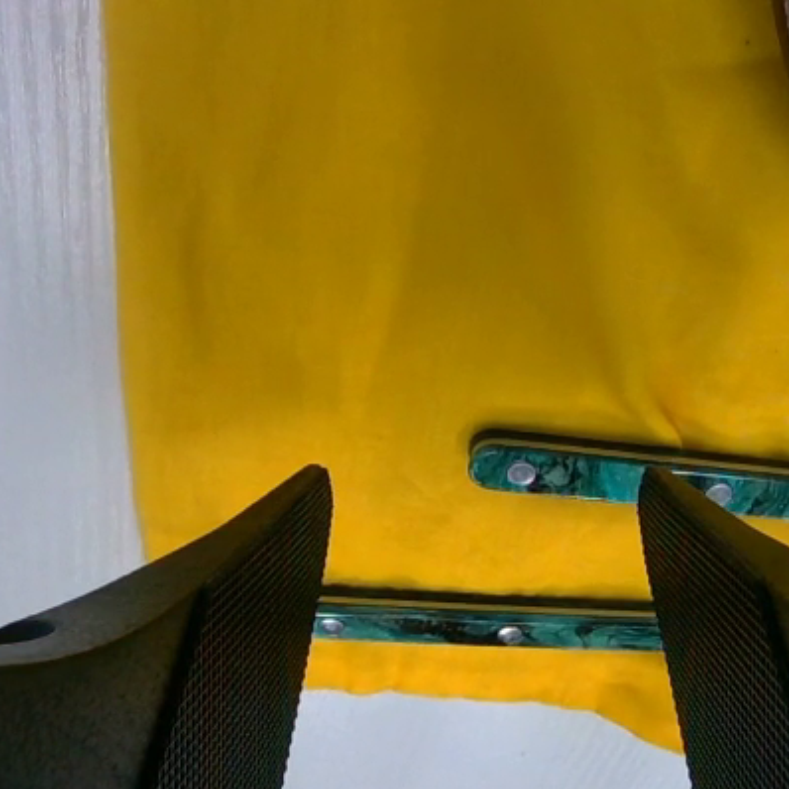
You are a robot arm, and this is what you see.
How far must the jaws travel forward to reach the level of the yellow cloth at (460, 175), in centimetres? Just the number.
3.5

